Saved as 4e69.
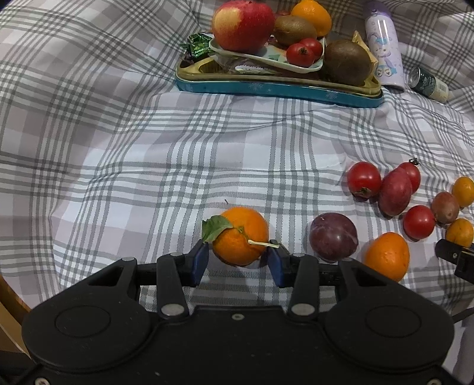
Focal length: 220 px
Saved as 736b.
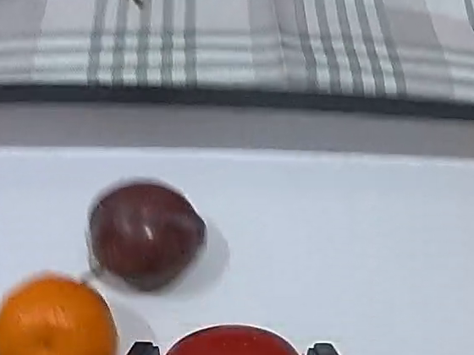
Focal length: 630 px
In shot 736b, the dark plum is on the left.
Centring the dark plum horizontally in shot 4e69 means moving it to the left.
